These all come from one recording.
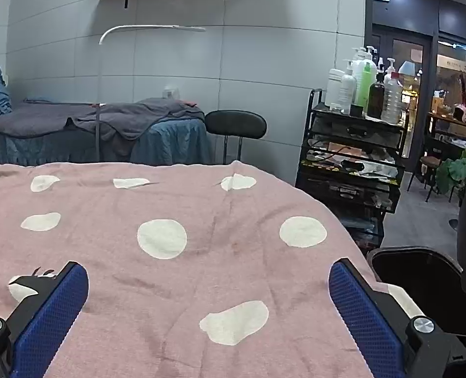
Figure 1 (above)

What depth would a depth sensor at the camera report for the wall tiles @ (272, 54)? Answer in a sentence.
It's roughly 1.4 meters from the lens.
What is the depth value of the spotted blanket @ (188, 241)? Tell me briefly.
About 0.4 meters.
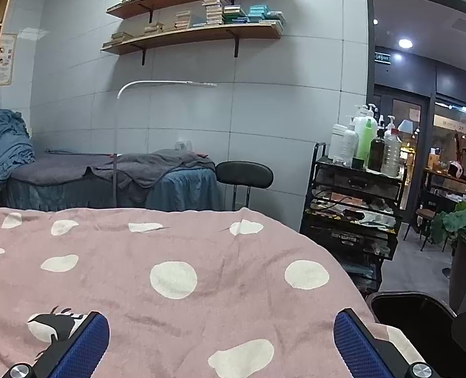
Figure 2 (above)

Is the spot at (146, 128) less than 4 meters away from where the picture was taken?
Yes.
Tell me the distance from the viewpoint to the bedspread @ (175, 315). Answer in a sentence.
Its depth is about 0.3 meters.
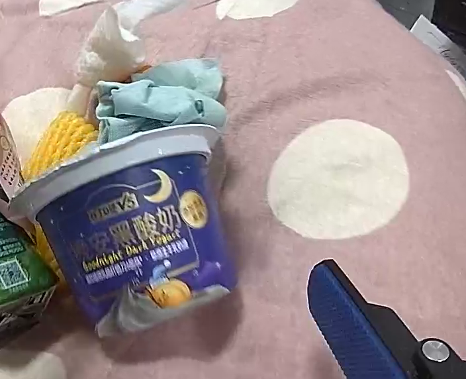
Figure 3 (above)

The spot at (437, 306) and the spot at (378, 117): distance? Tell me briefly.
Approximately 0.1 meters.
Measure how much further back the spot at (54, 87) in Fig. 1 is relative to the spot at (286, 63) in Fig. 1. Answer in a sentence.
It's 0.6 meters deeper.
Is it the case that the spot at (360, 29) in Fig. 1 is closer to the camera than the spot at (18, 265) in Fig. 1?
No.
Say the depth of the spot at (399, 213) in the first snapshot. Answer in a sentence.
The spot at (399, 213) in the first snapshot sits about 2.6 meters away.
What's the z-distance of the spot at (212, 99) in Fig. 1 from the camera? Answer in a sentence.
The spot at (212, 99) in Fig. 1 sits about 1.6 meters away.
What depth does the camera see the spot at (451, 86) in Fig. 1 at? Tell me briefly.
3.4 meters, roughly.
